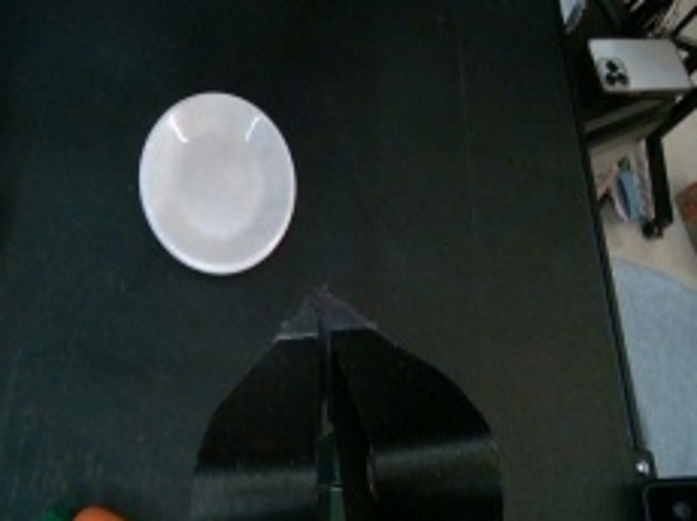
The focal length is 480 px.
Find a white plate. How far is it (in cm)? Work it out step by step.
Pixel: (219, 183)
Edge pixels: (140, 183), (295, 183)
Apparent size = 295 − 140 = 155 px
True size ≈ 10.6 cm
Depth = focal length × true size / apparent size = 480 × 10.6 / 155 = 32.8 cm
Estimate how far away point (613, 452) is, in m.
0.35
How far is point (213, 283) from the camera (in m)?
0.32
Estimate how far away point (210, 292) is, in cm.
31.9
